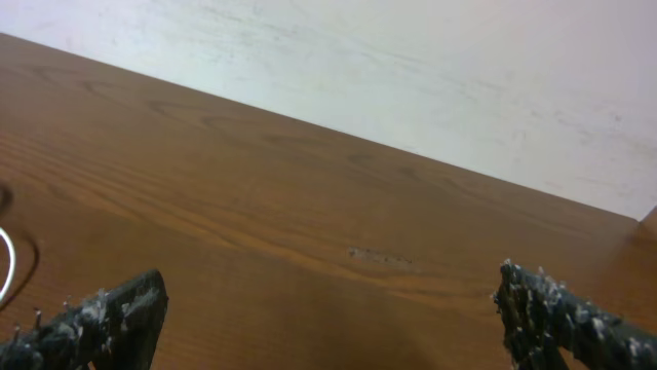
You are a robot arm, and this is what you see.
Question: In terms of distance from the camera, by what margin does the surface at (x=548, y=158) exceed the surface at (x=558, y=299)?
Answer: 49.4 cm

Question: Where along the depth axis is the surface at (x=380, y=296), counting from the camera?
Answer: 31.7 cm

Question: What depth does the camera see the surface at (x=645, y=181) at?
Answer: 56.2 cm

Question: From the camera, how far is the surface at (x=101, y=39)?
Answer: 57.5 cm

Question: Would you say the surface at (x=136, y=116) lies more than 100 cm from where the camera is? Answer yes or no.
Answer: no

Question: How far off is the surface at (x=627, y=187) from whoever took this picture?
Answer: 57.1 cm

